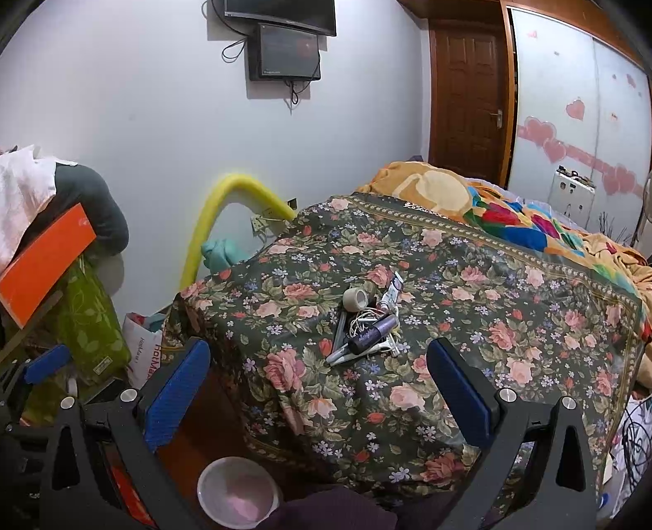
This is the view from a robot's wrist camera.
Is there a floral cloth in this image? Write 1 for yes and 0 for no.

1

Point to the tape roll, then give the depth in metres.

(355, 299), 0.38 m

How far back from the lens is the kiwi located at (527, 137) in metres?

I don't see any kiwi in this image.

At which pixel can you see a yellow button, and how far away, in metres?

I can't answer that: there isn't a yellow button in the photo.

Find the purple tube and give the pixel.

(372, 333)

